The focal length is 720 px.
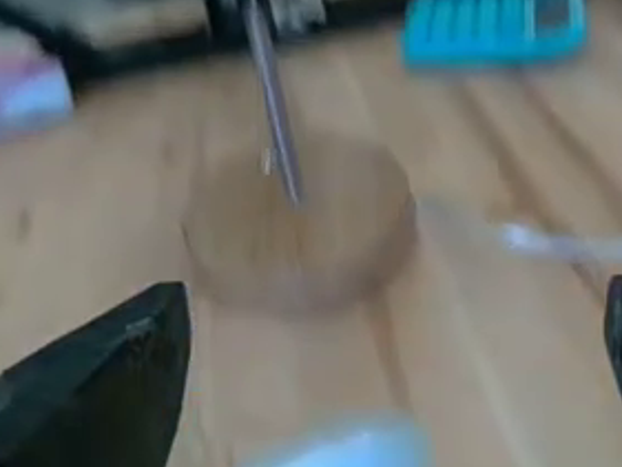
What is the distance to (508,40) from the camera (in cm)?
57.7

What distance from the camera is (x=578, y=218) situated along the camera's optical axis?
0.43 metres

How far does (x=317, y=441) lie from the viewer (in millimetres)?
345

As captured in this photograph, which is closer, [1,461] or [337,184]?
[1,461]

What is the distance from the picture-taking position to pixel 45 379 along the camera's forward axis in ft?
0.25

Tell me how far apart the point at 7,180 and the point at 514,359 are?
1.410ft

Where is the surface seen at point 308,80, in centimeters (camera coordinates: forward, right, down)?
(62.5, -0.2, -13.6)

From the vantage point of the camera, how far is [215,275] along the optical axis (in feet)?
1.36

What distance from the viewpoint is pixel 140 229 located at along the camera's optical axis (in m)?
0.50

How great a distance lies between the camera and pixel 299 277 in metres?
0.39

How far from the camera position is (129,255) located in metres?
0.48

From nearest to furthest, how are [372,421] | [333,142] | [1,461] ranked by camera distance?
[1,461] → [372,421] → [333,142]

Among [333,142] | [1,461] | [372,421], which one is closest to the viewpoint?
[1,461]

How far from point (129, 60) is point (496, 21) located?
1.142 feet

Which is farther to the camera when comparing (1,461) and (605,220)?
(605,220)

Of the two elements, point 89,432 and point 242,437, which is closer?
point 89,432

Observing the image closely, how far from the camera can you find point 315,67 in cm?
64.2

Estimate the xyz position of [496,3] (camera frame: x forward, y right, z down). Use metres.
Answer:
(0.631, 0.169, -0.209)

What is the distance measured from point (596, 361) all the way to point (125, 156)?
39.4 centimetres

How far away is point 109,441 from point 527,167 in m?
0.44

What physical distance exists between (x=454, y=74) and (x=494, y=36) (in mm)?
46

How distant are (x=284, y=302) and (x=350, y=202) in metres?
0.07

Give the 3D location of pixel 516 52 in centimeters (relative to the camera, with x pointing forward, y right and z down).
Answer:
(57.1, 16.9, -14.9)
